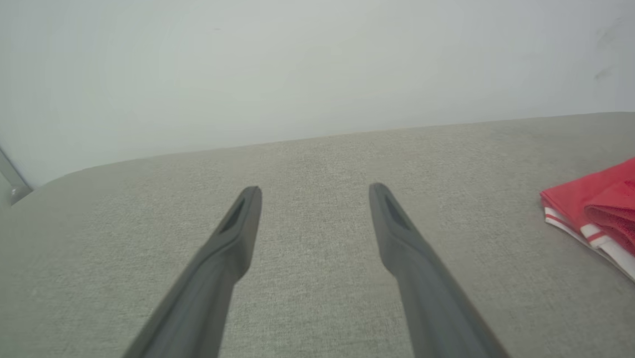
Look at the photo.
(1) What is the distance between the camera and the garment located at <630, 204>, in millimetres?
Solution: around 167 mm
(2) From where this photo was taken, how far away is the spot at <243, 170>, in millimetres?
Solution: around 355 mm
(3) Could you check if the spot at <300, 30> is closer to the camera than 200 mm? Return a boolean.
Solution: false
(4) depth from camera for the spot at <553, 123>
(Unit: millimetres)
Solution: around 398 mm
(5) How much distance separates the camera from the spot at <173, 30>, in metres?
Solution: around 0.494 m
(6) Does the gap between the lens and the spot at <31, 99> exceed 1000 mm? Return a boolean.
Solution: false
